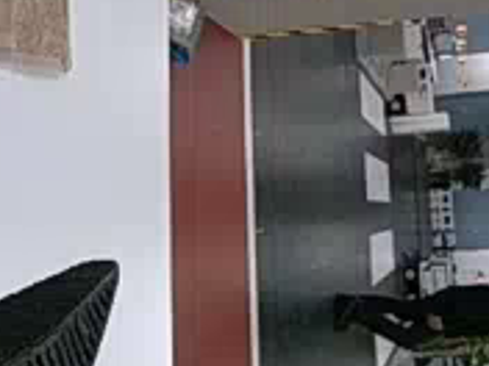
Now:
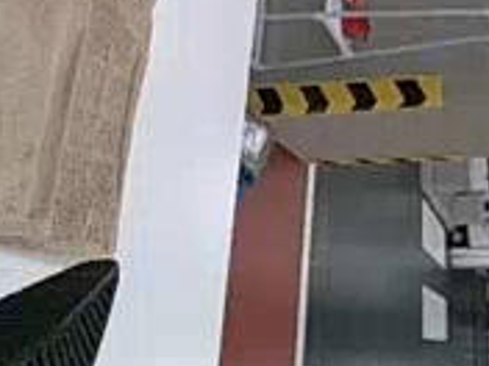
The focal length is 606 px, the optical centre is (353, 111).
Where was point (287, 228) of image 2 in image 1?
[227, 103]
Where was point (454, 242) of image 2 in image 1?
[392, 110]
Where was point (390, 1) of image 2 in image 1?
out of view
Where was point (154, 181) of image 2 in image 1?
[95, 15]
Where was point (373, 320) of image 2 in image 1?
[319, 185]
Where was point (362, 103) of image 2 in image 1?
out of view
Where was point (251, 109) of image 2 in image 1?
out of view
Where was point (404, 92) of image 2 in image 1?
out of view
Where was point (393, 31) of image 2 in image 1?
out of view
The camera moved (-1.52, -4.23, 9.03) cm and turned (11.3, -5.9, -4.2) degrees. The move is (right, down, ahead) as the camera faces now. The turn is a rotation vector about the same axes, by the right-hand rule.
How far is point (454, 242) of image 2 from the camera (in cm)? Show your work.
Match in image 1: (392, 110)
Lens distortion: small
With the camera's turn undone = (392, 110) rotated by (-11.3, 5.9, 4.2) degrees = (452, 237)
Disparity in y = 237 - 242 = -5 px, too small to triangulate
Depth ~ 891.2 cm
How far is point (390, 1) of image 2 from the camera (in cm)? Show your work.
Match in image 1: out of view, so can't triangulate
Depth ~ 237.8 cm
